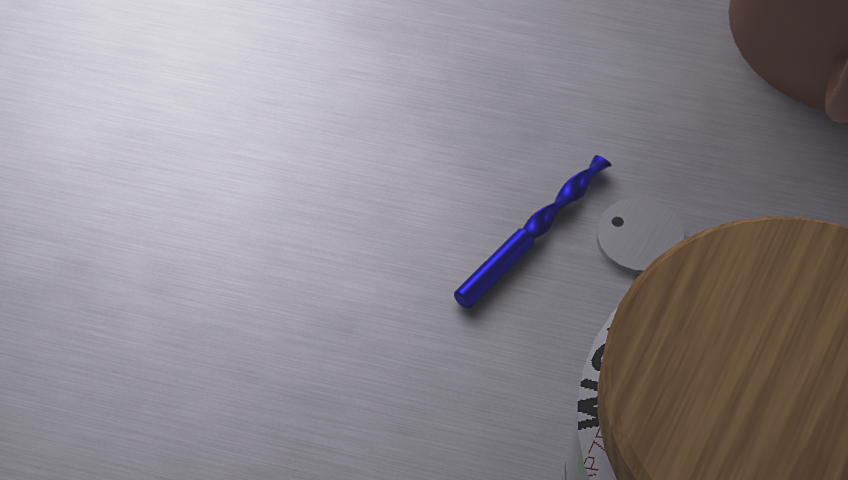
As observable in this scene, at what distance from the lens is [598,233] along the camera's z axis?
425mm

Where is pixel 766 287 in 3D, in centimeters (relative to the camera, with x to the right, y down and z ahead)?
(7.0, 1.0, 27.1)

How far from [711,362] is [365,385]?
15.9 centimetres

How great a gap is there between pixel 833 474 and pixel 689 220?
189 mm

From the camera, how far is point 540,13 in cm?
47.9

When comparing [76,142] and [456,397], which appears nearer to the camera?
[456,397]

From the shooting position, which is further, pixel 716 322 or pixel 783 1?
pixel 783 1

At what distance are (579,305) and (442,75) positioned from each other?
102 mm

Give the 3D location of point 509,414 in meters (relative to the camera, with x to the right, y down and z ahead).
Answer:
(0.026, 0.052, 0.395)

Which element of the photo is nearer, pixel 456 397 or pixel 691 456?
pixel 691 456

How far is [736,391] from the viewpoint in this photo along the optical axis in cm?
25.8

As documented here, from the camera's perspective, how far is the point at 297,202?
437 millimetres

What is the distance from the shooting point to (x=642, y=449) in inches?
9.92

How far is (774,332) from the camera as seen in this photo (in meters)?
0.265

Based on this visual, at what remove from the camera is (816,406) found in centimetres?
25.6

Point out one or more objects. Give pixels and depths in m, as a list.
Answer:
- key [637,233]: 0.425 m

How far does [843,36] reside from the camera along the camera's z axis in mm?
422
